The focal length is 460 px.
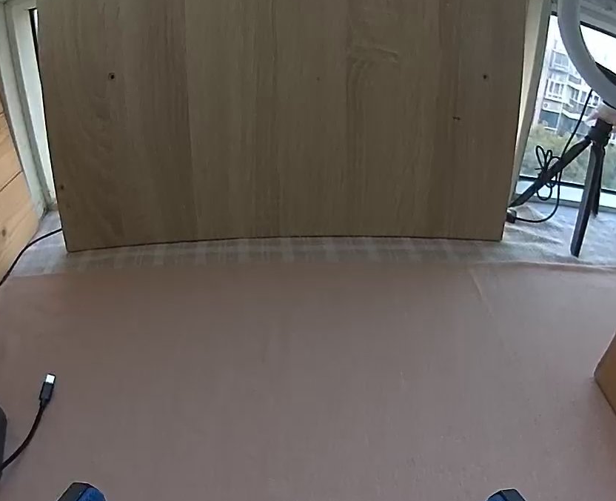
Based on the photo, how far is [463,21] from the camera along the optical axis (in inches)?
18.03

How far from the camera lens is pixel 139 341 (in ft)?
1.274

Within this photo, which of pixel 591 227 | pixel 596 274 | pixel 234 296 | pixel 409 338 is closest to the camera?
pixel 409 338

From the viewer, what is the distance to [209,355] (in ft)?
1.226

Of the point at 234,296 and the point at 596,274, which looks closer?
the point at 234,296

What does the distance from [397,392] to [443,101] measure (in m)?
0.337

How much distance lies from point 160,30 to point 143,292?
0.285m

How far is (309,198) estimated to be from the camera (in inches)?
21.15

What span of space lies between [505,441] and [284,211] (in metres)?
0.351

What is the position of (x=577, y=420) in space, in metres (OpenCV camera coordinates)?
(0.228, 0.128, 0.315)

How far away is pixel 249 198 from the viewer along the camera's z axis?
534 millimetres

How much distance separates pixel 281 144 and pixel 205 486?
0.366 meters

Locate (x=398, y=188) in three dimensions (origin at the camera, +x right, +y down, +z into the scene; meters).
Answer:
(0.107, -0.076, 0.537)

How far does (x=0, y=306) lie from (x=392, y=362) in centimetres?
42.7

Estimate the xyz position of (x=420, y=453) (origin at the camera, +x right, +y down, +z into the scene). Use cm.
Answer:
(8.2, 14.0, 29.3)

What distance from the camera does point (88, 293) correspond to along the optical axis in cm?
45.0

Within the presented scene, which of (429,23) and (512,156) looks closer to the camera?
(429,23)

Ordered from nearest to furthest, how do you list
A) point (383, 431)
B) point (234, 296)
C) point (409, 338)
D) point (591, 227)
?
point (383, 431)
point (409, 338)
point (234, 296)
point (591, 227)

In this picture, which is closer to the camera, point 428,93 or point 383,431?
point 383,431

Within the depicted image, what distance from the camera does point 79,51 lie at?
0.433m

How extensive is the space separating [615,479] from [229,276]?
1.343ft

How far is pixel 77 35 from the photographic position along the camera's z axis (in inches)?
16.68

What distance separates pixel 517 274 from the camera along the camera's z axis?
49.0 centimetres
